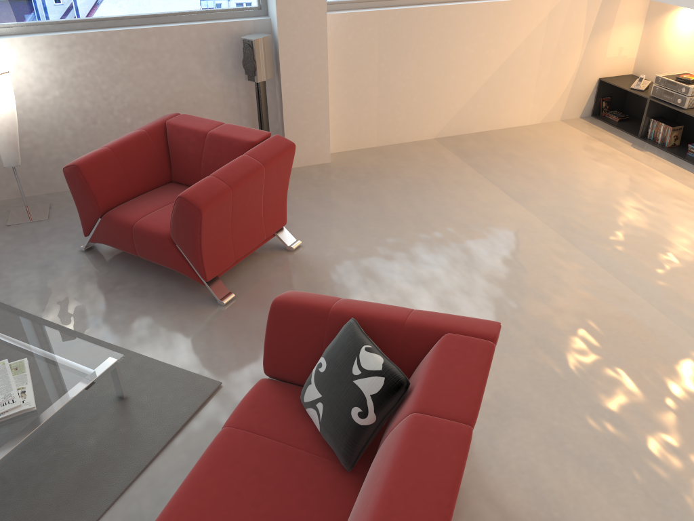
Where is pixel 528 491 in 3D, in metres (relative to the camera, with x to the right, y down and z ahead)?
(0.75, 0.95, 2.47)

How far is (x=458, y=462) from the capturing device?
5.56 ft

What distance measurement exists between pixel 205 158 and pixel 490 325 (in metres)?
2.43

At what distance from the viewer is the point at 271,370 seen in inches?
97.9

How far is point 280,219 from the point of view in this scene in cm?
401

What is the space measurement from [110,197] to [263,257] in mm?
1031

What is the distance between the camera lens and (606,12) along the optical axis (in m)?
5.74

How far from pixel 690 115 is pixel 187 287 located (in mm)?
4845

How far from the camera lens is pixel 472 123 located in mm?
5864

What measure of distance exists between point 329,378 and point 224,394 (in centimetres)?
95

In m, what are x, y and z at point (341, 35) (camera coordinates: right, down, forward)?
(-0.04, -1.87, 5.00)

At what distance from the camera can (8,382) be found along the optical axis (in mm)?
2571

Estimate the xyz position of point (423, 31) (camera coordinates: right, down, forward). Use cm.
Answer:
(67, -199, 522)

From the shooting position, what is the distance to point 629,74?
620cm

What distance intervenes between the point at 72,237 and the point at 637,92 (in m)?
5.09

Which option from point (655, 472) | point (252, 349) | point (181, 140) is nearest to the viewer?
point (655, 472)

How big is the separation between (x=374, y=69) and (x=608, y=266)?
8.60ft

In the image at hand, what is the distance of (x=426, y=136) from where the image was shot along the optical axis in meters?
5.77

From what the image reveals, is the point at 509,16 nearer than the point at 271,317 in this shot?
No

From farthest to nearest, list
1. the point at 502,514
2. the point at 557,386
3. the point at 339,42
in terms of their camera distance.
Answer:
the point at 339,42
the point at 557,386
the point at 502,514

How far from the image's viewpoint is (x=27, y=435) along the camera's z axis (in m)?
2.36

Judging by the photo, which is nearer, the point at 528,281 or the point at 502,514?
the point at 502,514

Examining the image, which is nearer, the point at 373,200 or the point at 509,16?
the point at 373,200
